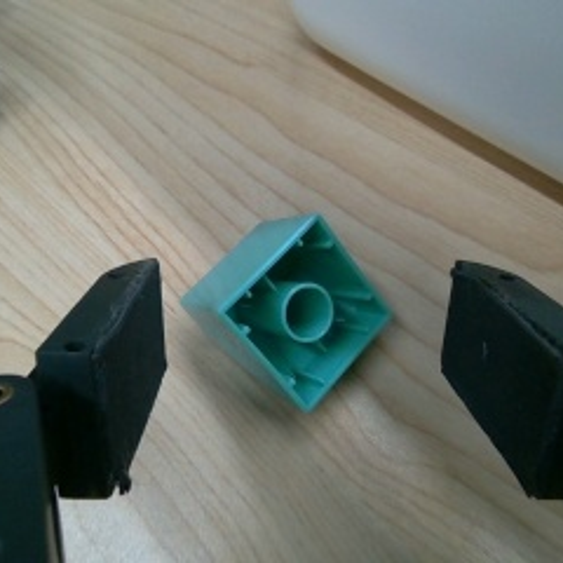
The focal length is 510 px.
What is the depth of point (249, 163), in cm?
16.5
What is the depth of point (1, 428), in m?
0.060
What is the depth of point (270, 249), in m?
0.112
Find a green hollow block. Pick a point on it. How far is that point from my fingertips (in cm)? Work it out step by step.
Where the fingertips would meet: at (304, 311), depth ≈ 11.2 cm
Green hollow block: at (287, 306), depth ≈ 11.7 cm
Ahead = object depth − fingertip depth = 11.7 − 11.2 = 0.5 cm
Right of the fingertips ≈ -0.3 cm
Down from the fingertips ≈ -0.1 cm
Total distance = √(ahead² + right² + down²) = √(0.5² + (-0.3)² + (-0.1)²) = 0.6 cm
